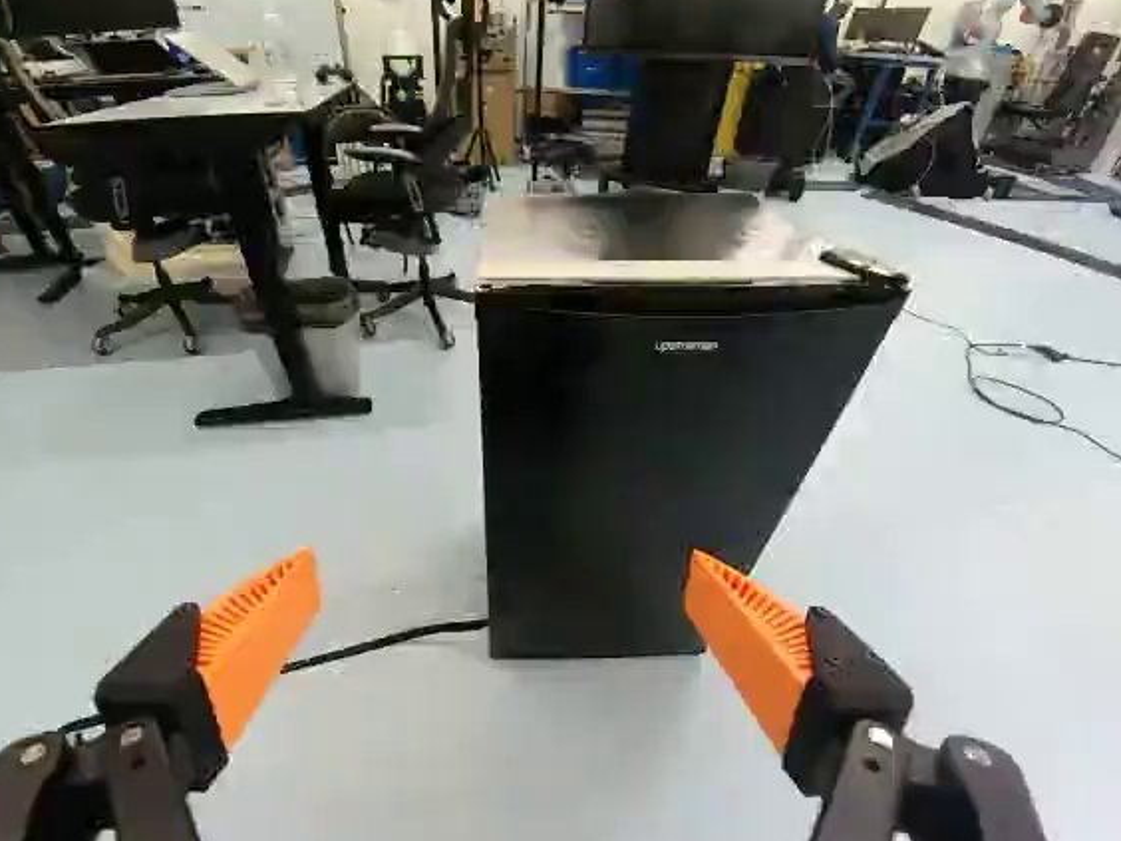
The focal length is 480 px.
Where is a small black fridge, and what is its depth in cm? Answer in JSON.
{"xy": [619, 496], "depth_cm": 67.8}
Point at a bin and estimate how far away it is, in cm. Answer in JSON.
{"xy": [319, 336], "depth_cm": 143.5}
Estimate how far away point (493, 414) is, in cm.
59.0
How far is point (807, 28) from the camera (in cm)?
288.8
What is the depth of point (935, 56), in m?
4.597
